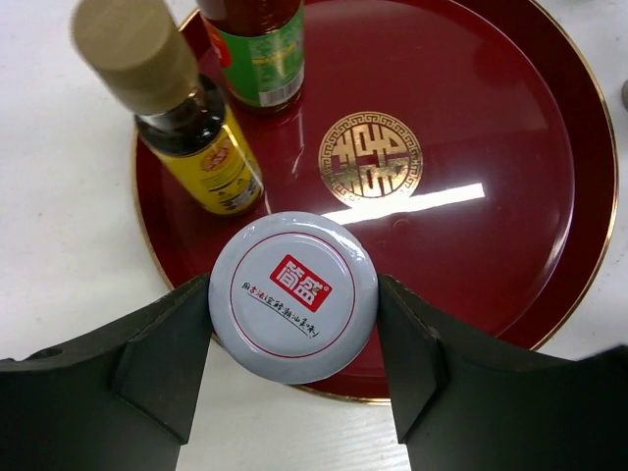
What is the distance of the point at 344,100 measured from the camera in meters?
0.27

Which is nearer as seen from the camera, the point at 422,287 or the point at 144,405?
the point at 144,405

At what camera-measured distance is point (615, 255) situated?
0.25 metres

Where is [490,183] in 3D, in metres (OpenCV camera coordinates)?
(0.124, -0.038, 0.257)

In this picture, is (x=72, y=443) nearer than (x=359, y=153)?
Yes

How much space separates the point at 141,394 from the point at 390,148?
221 mm

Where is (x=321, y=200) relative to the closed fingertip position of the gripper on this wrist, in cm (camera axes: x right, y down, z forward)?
(1.4, -4.3, 10.4)

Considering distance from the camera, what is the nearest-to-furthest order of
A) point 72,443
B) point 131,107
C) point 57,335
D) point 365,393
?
point 72,443 < point 131,107 < point 365,393 < point 57,335

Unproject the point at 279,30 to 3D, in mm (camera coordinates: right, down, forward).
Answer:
(-13, -101, 184)

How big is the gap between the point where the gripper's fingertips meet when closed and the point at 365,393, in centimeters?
10.5

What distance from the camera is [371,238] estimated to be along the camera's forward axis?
25.0 centimetres

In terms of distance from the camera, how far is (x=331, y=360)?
0.14m

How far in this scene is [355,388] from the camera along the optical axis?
0.726 feet

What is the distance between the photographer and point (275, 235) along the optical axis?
0.14 m

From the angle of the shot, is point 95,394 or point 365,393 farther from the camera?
point 365,393

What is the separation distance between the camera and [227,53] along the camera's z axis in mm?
199

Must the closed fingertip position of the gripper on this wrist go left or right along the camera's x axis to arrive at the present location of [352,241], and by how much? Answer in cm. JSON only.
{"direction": "right", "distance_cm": 2.2}

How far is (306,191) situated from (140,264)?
4.67 inches

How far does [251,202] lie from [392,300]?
13.8 cm

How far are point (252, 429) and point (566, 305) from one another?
203 millimetres

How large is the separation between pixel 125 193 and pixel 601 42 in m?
0.36

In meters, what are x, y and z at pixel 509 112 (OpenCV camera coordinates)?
(0.142, -0.090, 0.265)

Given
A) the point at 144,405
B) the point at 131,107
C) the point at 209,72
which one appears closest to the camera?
the point at 144,405

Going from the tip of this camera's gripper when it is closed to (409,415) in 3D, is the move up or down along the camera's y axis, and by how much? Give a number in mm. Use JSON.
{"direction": "down", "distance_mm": 29}

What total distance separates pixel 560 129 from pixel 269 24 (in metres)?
0.21

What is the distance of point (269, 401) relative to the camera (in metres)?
0.24

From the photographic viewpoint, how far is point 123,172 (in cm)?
25.9
